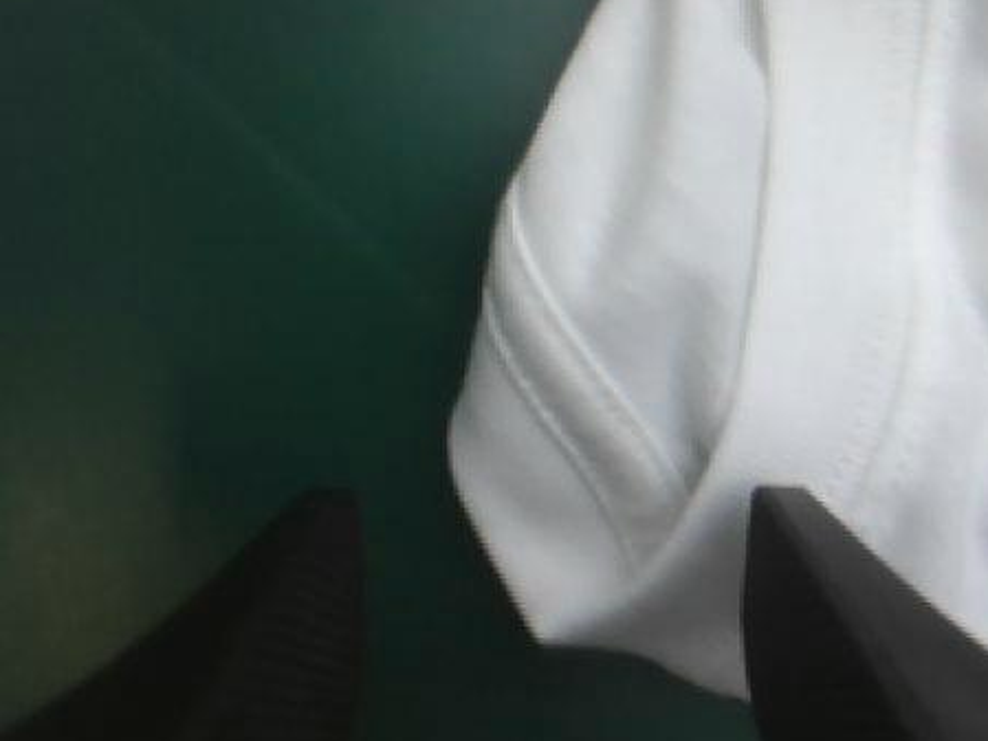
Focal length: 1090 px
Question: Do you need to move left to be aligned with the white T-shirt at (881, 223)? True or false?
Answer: False

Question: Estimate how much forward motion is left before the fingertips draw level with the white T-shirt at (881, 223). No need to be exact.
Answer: 0.03 metres

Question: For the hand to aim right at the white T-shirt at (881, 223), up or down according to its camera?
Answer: Up

